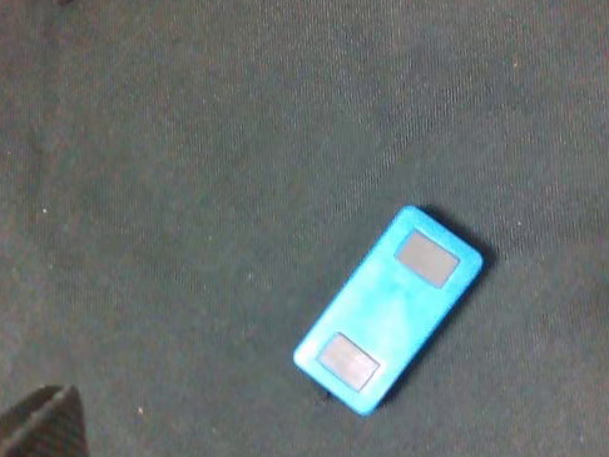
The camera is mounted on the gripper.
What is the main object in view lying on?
It is lying on a dark, cloth-like surface.
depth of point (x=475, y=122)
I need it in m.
0.438
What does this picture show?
A flat blue rectangular object with two grey rectangular patches lies on a dark cloth-like surface, with part of something dark at the lower left edge.
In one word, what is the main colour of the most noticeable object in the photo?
Blue
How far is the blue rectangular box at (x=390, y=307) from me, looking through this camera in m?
0.412
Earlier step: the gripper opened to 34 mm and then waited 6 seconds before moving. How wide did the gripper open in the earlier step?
34 mm
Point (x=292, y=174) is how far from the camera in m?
0.456
